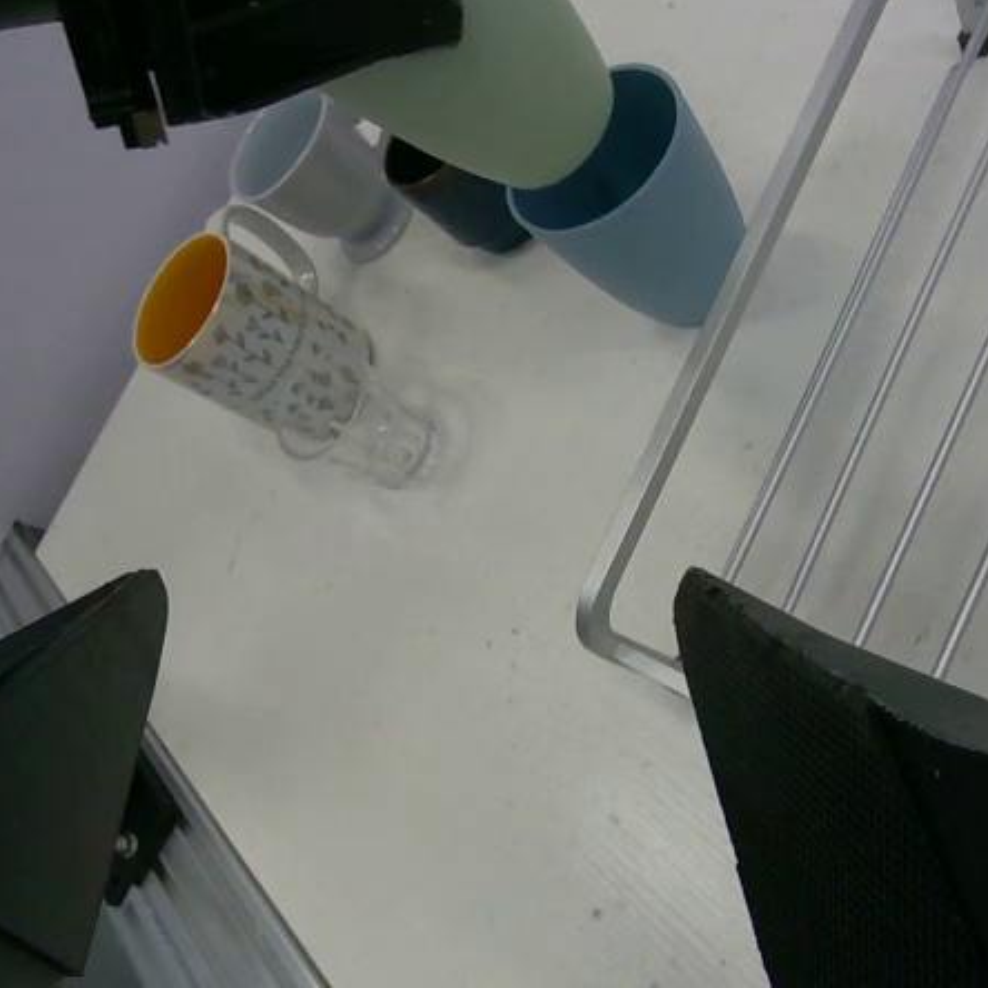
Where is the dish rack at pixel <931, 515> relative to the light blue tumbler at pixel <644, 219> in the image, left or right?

Right.

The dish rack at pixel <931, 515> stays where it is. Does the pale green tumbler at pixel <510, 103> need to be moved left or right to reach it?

Right.

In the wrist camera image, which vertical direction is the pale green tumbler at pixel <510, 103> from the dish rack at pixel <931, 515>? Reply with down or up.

Up.

